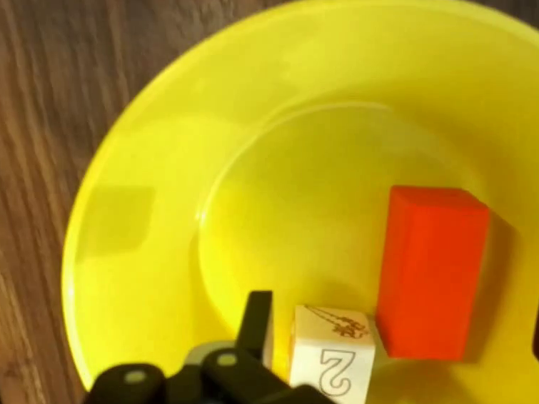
**gripper aperture needed for the orange block located at (436, 216)?
Options: 3.7 cm | 6.1 cm | 16.3 cm | 9.9 cm**
3.7 cm

**real length of the orange block located at (436, 216)?
Options: 9.2 cm | 6.3 cm**
6.3 cm

**What is the true 3D distance from the marked cube located at (332, 332) to the orange block located at (436, 216)?
Options: 1.3 cm | 5.9 cm | 0.6 cm | 2.8 cm**
5.9 cm

